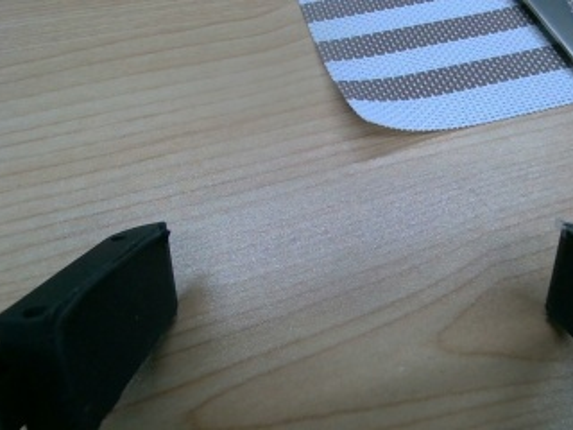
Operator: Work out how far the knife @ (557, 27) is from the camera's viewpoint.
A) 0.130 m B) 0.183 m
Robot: A
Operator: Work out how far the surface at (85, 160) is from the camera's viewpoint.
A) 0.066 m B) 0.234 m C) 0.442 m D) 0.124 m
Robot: D
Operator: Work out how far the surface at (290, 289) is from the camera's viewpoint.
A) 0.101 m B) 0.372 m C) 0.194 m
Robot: A
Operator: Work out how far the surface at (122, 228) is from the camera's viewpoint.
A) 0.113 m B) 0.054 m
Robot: A
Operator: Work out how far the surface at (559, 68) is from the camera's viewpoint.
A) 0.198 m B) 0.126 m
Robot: B
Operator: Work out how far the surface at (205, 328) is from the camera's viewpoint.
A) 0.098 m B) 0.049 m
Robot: A
